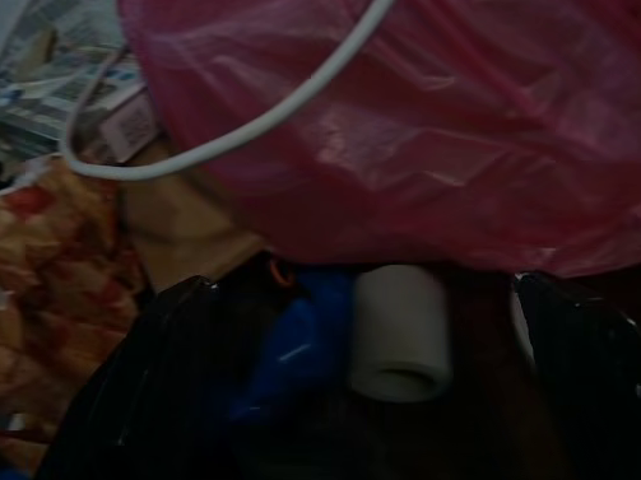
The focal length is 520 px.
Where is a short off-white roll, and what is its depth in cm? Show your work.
Location: (399, 336)
Endpoints: (398, 403), (408, 264)
Size in the image = √((408 - 398)² + (403 - 264)²) = 139 px
Physical size ≈ 4.4 cm
Depth = focal length · physical size / size in the image = 520 · 4.4 / 139 = 16.5 cm
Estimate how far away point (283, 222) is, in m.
0.17
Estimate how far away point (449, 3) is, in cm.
13.1
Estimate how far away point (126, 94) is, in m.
0.23
